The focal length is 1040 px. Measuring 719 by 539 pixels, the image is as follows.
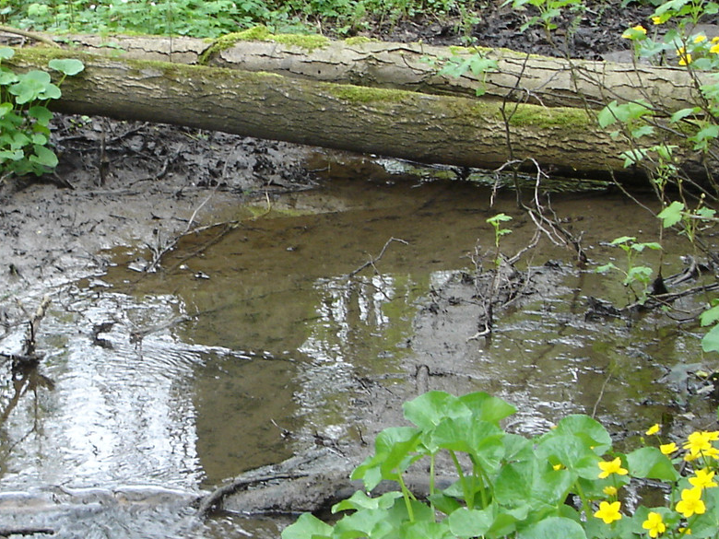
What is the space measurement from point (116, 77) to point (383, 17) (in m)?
3.91

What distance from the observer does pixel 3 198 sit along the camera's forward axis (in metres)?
5.06

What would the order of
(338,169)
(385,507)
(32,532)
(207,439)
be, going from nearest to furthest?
(385,507) < (32,532) < (207,439) < (338,169)

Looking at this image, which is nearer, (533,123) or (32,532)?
(32,532)

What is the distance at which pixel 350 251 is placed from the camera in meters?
4.84

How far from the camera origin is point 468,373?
3718mm

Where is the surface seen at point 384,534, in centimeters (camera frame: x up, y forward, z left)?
(-52, 206, -5)

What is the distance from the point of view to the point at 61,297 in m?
4.13

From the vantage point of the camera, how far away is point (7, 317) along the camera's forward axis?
3.90m

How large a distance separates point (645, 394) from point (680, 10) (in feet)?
4.04

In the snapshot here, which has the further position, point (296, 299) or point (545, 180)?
point (545, 180)

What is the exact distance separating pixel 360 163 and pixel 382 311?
7.06 ft

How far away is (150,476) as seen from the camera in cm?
299

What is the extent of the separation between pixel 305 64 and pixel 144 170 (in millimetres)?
1070

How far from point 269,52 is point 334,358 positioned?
2.46 metres

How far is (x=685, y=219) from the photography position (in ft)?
11.8

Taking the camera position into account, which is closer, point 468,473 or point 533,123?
point 468,473

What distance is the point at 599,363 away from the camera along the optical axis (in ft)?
12.5

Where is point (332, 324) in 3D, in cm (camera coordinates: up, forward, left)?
(-21, 402, 11)

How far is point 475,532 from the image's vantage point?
6.52ft

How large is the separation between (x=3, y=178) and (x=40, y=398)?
2.18 meters

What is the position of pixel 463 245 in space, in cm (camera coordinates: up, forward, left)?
(11, 494, -47)

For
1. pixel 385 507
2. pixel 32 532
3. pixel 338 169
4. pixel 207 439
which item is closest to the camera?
pixel 385 507
